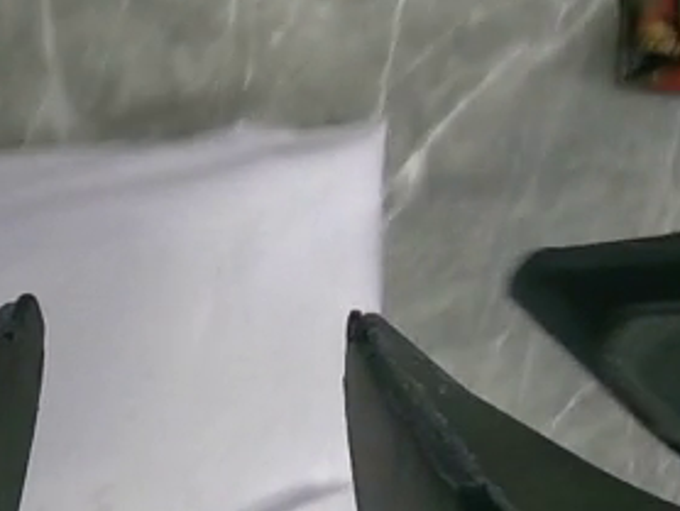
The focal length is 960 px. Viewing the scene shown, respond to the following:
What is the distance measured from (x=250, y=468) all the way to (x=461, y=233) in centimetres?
13.9

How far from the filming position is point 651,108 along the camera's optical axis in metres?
0.488

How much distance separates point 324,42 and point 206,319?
0.331 ft

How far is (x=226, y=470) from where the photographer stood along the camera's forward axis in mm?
310

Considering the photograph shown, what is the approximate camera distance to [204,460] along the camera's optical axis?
0.305 metres

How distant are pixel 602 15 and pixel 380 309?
17.8 cm

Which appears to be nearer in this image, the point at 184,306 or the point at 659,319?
the point at 659,319

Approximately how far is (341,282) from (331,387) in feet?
0.123

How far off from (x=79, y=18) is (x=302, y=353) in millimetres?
140

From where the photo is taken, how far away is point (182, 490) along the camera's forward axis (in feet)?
0.976

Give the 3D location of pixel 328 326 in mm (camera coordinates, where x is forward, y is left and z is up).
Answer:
(344, 5, -25)

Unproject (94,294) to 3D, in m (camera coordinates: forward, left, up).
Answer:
(0.279, 0.073, -0.012)

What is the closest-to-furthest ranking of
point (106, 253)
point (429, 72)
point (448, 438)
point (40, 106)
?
point (448, 438) < point (40, 106) < point (106, 253) < point (429, 72)

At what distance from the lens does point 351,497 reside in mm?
342

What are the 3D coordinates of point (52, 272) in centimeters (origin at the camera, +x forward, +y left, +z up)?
(26.7, 8.2, -0.5)

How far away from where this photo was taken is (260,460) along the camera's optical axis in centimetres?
31.9

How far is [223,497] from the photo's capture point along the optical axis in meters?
0.307

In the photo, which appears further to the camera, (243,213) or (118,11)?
(243,213)

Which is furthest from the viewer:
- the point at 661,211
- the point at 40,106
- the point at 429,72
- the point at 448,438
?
the point at 661,211

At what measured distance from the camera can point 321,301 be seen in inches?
13.46

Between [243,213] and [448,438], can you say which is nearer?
[448,438]

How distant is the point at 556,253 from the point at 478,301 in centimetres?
17.8

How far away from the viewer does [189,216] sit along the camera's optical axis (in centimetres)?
29.8
